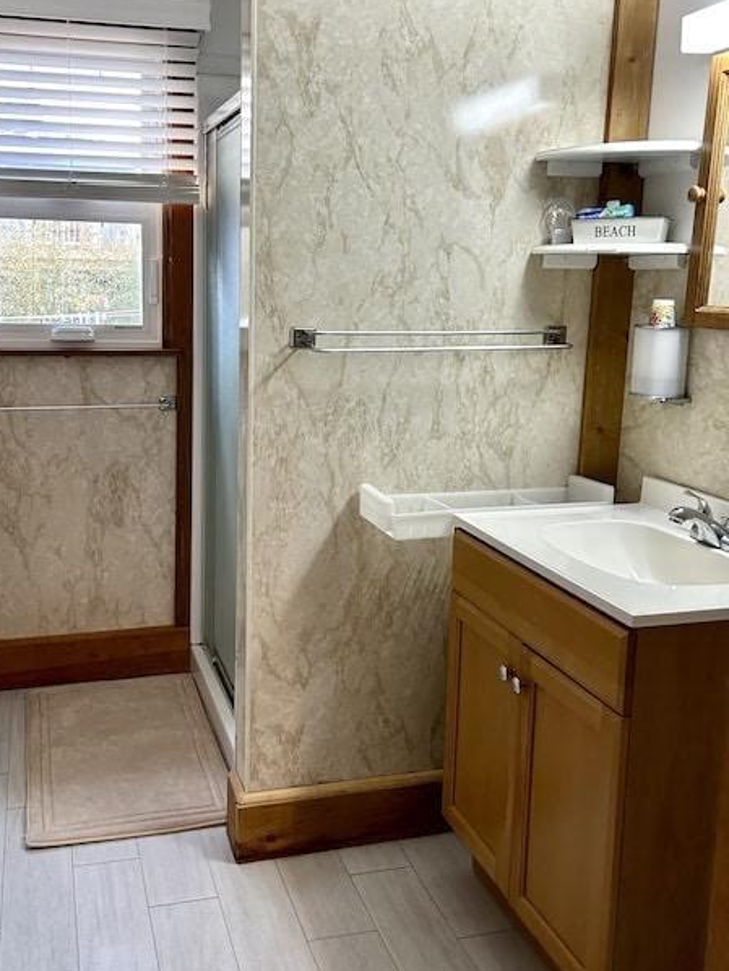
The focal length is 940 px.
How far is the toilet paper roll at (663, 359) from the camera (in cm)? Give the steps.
Edge pixels: (659, 327), (659, 402)
True span ≈ 17.2 cm
Span in the image = 402 - 327 = 75 px
Distance = focal length × true span / span in the image = 940 × 17.2 / 75 = 215.6 cm
